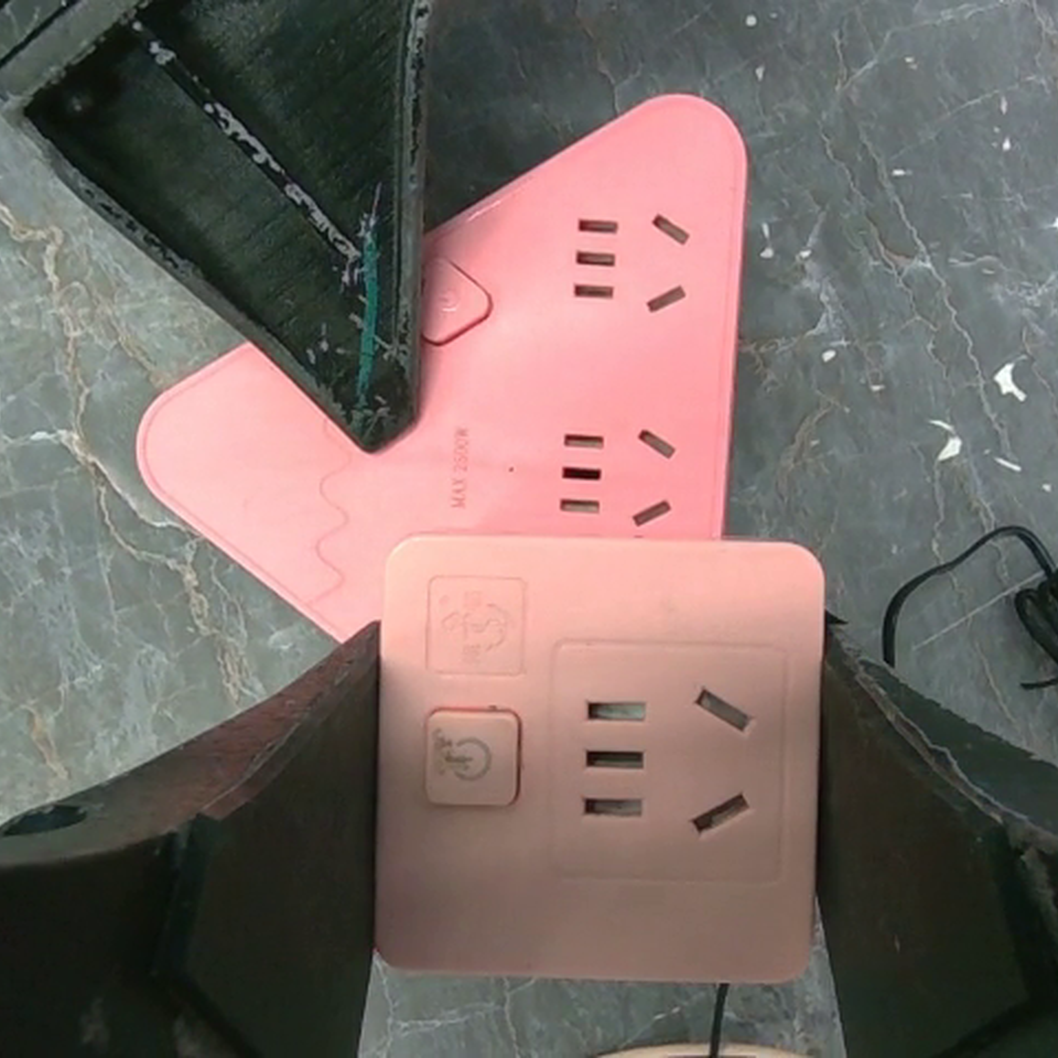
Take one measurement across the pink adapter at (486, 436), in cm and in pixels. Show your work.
Actual span ≈ 11.0 cm
Endpoints: (257, 575), (740, 283)
Span in the image = √((740 - 257)² + (575 - 283)²) = 564 px
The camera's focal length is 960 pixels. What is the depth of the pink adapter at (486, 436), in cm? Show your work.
Depth = focal length × actual span / span in the image = 960 × 11.0 / 564 = 18.7 cm
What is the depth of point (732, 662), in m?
0.12
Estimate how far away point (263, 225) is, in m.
0.16
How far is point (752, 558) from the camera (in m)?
0.13
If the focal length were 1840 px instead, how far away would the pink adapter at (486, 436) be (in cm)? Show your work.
Depth = focal length × actual span / span in the image = 1840 × 11.0 / 564 = 35.9 cm
